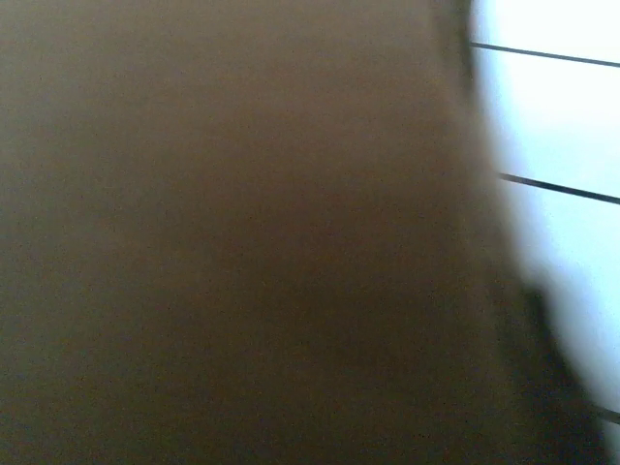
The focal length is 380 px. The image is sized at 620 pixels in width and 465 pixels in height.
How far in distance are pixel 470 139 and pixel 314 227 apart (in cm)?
10.0

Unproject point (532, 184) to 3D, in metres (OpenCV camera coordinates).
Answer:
(0.111, -0.026, 0.189)

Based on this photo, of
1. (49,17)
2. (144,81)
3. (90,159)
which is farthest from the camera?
(49,17)

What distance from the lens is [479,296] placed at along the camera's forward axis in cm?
16.5

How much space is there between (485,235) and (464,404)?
0.128 meters

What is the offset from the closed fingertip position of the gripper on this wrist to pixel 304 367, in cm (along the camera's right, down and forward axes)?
(-0.4, 1.8, 5.9)

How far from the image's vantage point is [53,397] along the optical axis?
158mm

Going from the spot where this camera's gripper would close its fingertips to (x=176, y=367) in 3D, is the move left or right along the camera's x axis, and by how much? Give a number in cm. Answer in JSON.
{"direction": "left", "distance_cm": 5.7}

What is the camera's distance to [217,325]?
164 mm

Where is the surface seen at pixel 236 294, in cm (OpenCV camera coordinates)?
(-3.2, 2.5, 17.0)

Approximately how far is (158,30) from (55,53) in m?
0.075

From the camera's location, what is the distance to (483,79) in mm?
226

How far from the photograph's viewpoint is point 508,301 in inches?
6.41

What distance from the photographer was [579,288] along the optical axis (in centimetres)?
16.3

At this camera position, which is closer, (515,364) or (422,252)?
(515,364)

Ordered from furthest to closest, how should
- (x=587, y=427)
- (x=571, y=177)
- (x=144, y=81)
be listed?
(x=144, y=81) → (x=571, y=177) → (x=587, y=427)

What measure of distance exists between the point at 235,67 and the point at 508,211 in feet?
0.611

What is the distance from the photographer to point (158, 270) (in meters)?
0.181

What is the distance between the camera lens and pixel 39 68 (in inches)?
10.40

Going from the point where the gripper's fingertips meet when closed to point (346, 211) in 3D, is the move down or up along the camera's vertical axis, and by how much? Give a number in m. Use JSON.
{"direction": "up", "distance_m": 0.047}

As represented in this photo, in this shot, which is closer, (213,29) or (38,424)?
(38,424)

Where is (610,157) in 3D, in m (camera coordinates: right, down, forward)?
(0.154, -0.040, 0.193)

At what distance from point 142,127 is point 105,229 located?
70 millimetres

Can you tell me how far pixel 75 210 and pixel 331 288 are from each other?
0.475 ft

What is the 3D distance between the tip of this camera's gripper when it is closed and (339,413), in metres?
0.060

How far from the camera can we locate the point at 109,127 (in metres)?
0.231

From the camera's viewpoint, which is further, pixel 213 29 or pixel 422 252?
pixel 213 29
